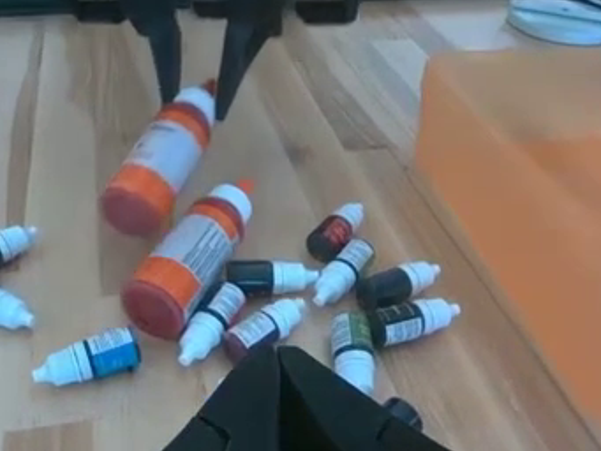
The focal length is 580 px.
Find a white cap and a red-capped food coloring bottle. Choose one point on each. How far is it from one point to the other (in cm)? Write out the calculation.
White cap: pixel (353, 363), depth ≈ 25.8 cm
Red-capped food coloring bottle: pixel (177, 273), depth ≈ 27.6 cm
Offset across the image ≈ 9.0 cm
Depth offset = 27.6 - 25.8 = 1.8 cm
Straight-line distance = sqrt(offset across the image^2 + depth offset^2) = sqrt(9.0^2 + 1.8^2) = 9.2 cm
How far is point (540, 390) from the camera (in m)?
0.269
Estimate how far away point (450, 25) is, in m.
0.589
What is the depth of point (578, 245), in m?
0.252
